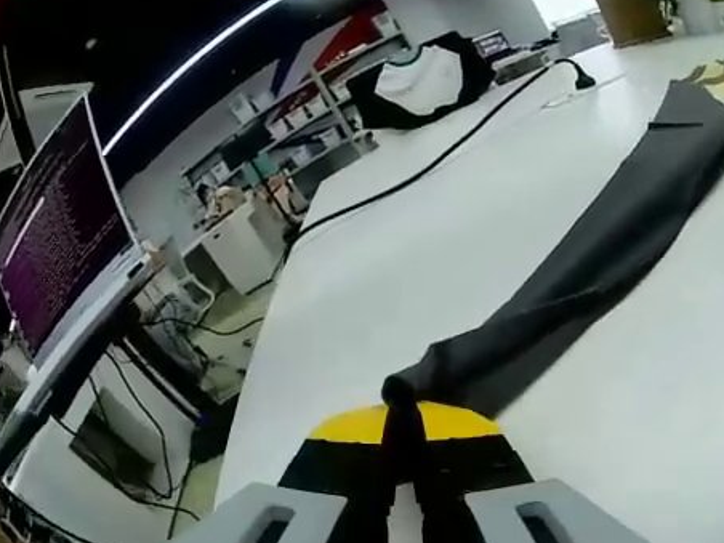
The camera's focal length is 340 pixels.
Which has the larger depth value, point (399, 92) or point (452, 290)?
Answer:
Point (399, 92) is deeper.
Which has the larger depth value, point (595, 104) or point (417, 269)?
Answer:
Point (595, 104) is deeper.
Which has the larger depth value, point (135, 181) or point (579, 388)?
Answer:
Point (135, 181) is deeper.
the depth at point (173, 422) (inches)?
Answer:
Its depth is about 60.3 inches.
